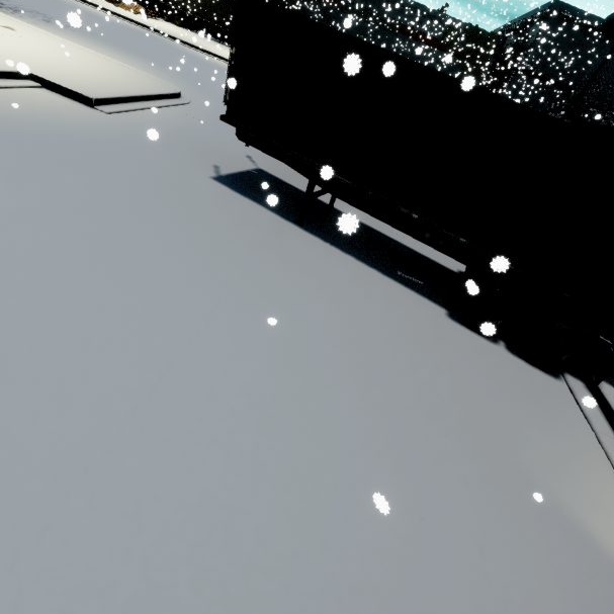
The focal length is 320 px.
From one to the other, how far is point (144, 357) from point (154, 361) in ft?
0.44

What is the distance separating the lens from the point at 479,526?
3.53m

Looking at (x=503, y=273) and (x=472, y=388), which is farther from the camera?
(x=503, y=273)

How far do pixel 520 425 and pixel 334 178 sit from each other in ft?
19.1

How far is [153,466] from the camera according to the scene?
2987 mm

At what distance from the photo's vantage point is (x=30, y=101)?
8245 millimetres

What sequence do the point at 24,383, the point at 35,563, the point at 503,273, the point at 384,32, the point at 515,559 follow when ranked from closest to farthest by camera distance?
the point at 35,563 → the point at 24,383 → the point at 515,559 → the point at 503,273 → the point at 384,32

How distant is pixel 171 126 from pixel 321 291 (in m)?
8.20

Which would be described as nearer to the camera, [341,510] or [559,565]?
[341,510]

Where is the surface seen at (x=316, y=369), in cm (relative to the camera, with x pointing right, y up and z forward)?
(13, -87, 449)

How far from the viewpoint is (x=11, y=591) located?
218 cm

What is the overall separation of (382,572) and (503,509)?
5.94ft

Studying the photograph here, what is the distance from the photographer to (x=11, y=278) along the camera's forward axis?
13.3 ft

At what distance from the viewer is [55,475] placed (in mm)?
2718

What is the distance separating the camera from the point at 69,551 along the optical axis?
2.40 metres

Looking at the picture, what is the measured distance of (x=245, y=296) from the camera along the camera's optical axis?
516cm

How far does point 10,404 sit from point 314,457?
9.71ft

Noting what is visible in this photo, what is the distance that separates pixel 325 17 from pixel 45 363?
5759 cm

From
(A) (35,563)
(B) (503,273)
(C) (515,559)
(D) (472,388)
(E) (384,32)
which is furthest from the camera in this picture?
(E) (384,32)

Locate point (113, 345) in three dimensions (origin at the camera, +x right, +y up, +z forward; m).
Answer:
(-2.25, -0.45, 3.78)

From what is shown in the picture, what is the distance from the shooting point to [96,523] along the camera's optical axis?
257 cm

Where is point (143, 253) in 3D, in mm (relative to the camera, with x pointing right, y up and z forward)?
(-2625, 860, 5186)

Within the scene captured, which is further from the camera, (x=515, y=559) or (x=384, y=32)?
(x=384, y=32)
